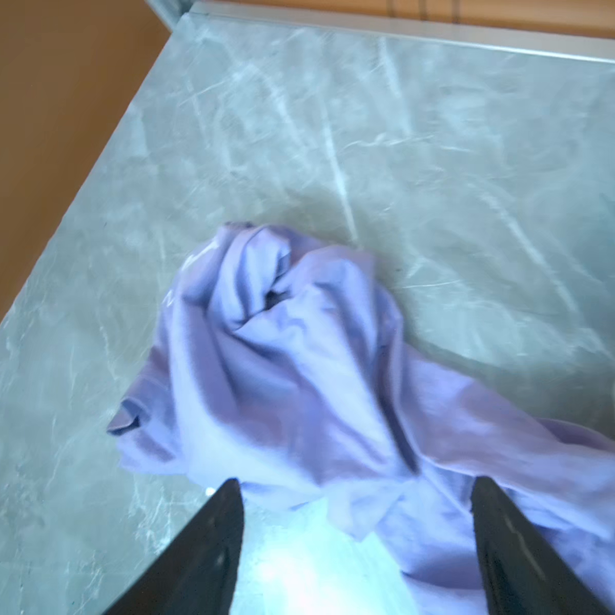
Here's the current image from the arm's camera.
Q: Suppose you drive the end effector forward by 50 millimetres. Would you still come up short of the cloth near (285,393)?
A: yes
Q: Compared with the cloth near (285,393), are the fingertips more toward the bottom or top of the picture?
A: bottom
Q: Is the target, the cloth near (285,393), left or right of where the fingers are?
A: left
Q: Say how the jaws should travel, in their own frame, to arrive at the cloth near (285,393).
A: left 45 millimetres; down 64 millimetres; forward 112 millimetres
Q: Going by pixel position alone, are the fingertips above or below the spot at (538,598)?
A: above
